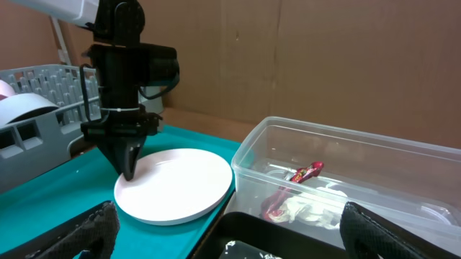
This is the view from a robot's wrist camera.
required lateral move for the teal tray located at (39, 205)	Left
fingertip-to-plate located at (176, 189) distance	301 mm
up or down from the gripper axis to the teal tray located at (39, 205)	Down
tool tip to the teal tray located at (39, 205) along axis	193 mm
